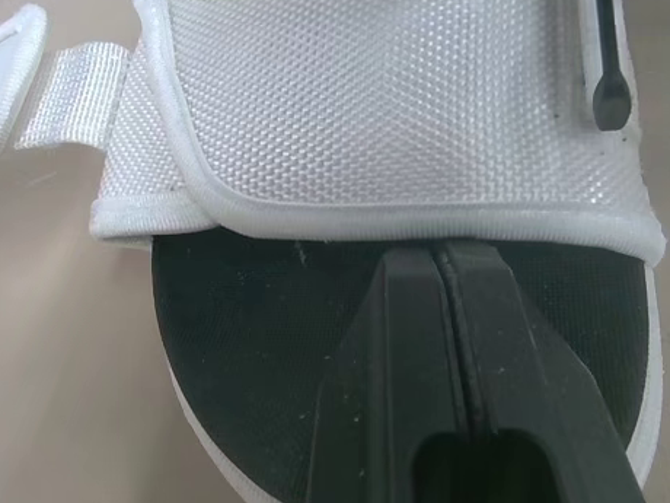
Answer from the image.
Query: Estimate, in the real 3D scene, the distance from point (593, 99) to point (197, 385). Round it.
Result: I get 8 cm.
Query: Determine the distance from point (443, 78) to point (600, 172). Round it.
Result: I get 3 cm.
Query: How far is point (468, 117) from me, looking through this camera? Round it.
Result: Somewhere near 9 cm.
